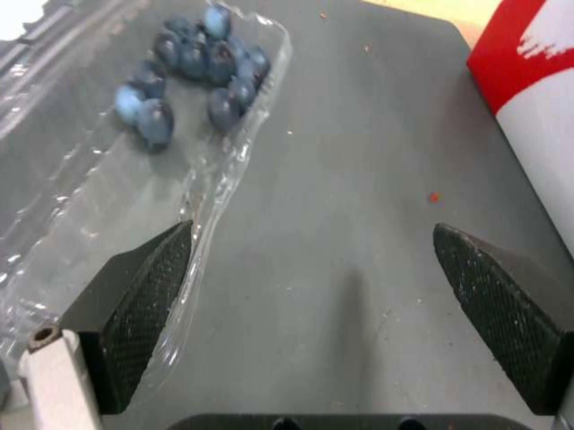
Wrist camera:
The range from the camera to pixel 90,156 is 161 mm.
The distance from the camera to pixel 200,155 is 177 mm.
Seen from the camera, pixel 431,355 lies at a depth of 145 mm.
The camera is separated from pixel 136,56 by 209 mm.
